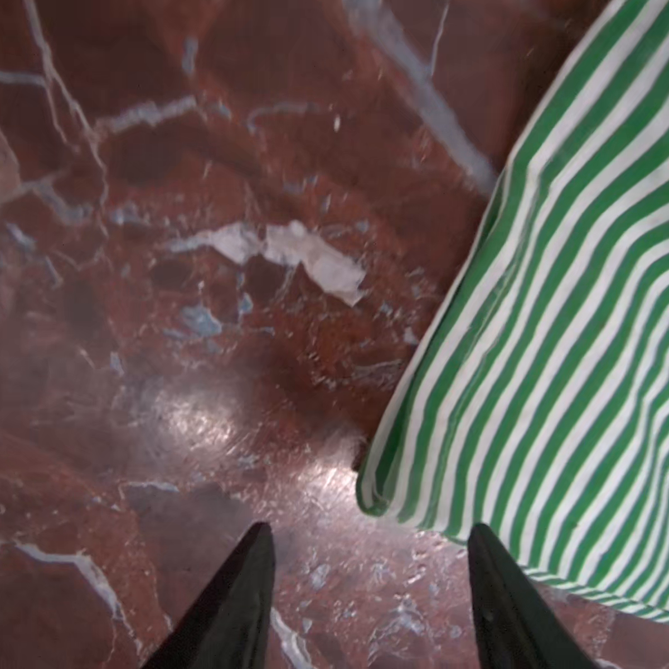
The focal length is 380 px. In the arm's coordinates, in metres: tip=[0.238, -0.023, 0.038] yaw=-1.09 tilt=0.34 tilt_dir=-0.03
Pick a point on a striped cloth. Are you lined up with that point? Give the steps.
Striped cloth: pixel (650, 402)
Spot straight below the gripper: (355, 479)
Error right in the picture ≈ 0.105 m
Error up in the picture ≈ 0.021 m
Picture right, in the arm's axes = (cos(yaw), sin(yaw)) = (cos(-1.09), sin(-1.09)) = (0.462, -0.887)
Picture up, in the arm's axes = (-sin(yaw), cos(yaw)) = (0.887, 0.462)
Move = error right * picture right + error up * picture up = 0.105 * (0.462, -0.887) + 0.021 * (0.887, 0.462) = (0.067, -0.083) m
Target = tip + move = (0.238, -0.023) + (0.067, -0.083) = (0.305, -0.106) m
Distance to move = sqrt(0.067^2 + (-0.083)^2) = 0.107 m
Lined up (within 0.02 m)? 0.107 >= 0.02, so no
